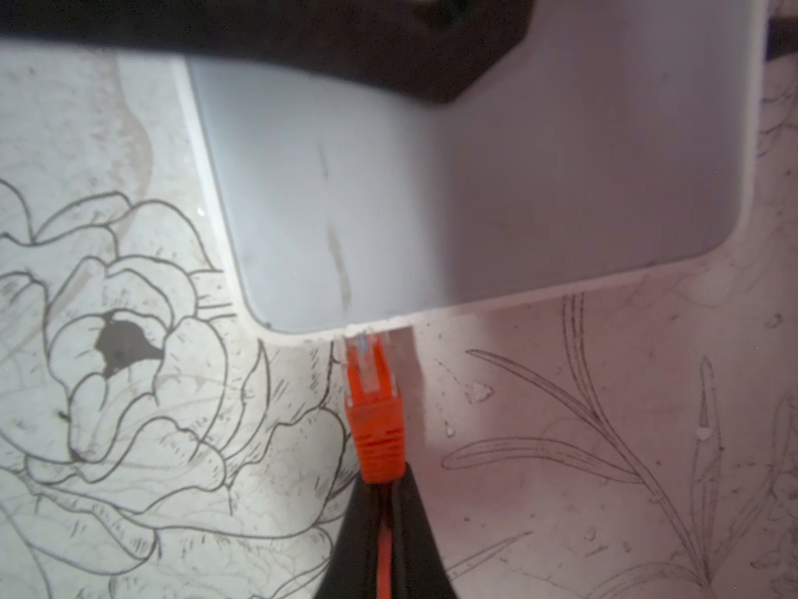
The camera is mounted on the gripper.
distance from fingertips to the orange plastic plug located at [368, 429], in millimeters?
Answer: Approximately 28 mm.
